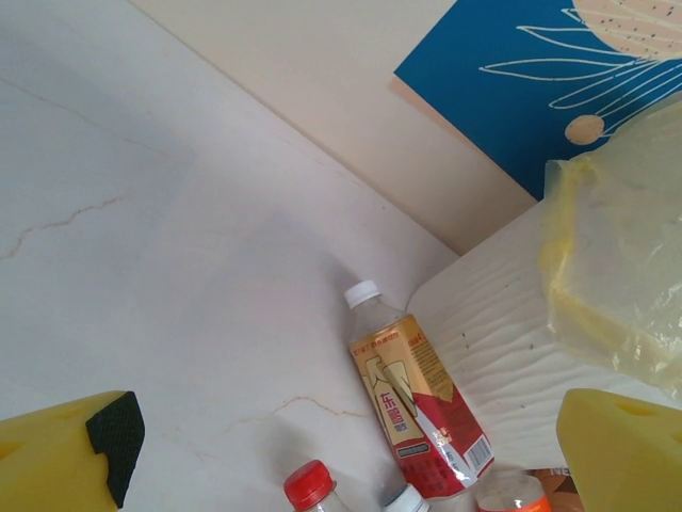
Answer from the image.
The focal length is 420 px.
How far into the scene is the spot at [545, 485], counting from the camera, in cm? A rough figure will do. Leave out the unit.
Answer:
40
Need depth of the red-and-gold bottle at [410, 395] from the camera. Measure in cm. A rough figure will do. Leave out the unit.
Answer:
33
Give me the range from the camera to the spot at [628, 117]. Measure in cm. A rough figure will do. Leave out the unit.
Answer:
41
